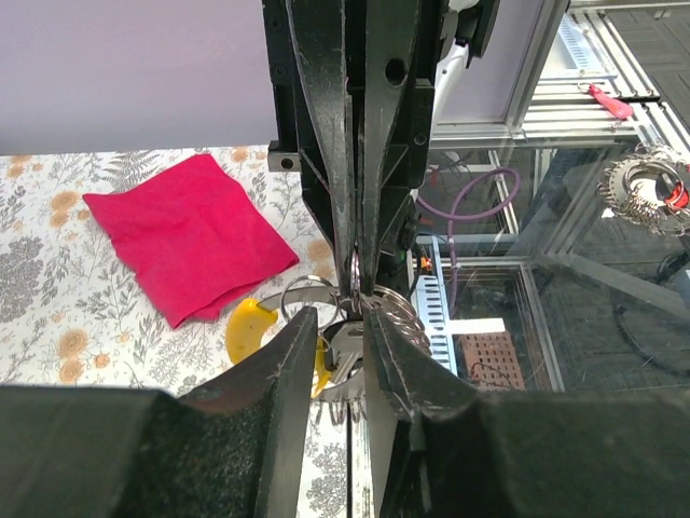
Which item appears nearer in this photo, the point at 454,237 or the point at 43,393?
the point at 43,393

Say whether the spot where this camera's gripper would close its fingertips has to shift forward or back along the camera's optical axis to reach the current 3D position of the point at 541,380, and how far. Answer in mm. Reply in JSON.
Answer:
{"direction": "forward", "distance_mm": 351}

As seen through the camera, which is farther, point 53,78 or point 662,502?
point 53,78

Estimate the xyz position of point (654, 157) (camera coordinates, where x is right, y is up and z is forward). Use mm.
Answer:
(505, 176, 680)

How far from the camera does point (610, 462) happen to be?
0.099ft

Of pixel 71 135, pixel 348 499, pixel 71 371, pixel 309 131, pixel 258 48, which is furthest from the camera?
pixel 71 135

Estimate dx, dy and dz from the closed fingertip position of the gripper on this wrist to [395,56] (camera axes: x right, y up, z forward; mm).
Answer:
(21, 93, 0)

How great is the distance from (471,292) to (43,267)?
2.065 ft

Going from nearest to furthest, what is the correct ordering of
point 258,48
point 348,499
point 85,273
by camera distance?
point 348,499 → point 85,273 → point 258,48

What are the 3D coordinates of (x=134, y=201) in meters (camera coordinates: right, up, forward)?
(-0.337, 0.100, 0.657)

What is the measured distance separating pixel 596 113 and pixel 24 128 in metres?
1.07

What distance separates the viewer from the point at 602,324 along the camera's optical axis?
21.16 inches

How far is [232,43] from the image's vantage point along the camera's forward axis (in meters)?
0.65

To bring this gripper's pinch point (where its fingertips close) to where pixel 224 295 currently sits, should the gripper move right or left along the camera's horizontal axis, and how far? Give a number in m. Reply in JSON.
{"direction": "left", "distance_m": 0.160}

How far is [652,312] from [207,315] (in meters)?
0.58

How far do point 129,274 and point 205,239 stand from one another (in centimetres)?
12.4

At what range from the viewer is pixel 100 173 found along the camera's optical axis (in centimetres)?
73.3

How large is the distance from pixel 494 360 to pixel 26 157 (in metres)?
0.87

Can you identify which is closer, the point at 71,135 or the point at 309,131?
the point at 309,131

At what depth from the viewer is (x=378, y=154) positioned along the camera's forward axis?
0.15 metres

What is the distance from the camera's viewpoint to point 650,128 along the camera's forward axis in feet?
2.44

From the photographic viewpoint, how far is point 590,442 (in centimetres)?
3.1

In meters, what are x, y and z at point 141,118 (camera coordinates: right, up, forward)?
(-0.378, 0.268, 0.763)

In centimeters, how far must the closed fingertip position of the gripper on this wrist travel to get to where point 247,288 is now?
44.1

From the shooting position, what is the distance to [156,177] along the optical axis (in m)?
0.69

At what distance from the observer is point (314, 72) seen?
15.0 cm

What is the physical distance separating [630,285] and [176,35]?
0.76 metres
